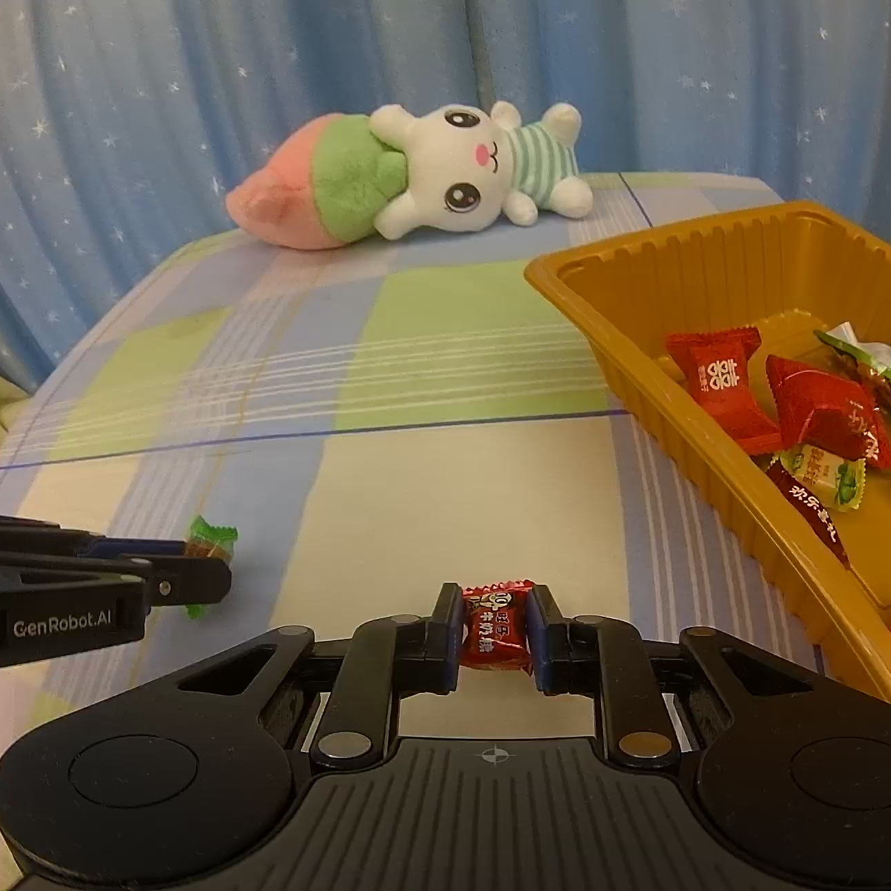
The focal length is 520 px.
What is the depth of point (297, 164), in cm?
35.8
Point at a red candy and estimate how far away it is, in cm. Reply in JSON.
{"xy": [832, 412], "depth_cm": 18.2}
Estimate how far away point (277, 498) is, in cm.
24.4
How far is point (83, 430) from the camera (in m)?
0.326
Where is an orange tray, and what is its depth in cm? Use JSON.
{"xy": [790, 270], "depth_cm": 26.2}
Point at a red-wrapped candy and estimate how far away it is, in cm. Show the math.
Position in the image: (493, 607)
Opposite edges: (495, 669), (498, 583)
Size in pixels = √((498 − 495)² + (669 − 583)²) = 86 px
Actual size ≈ 2.2 cm
Distance from the camera = focal length × actual size ÷ size in pixels = 520 × 2.2 ÷ 86 = 13.3 cm
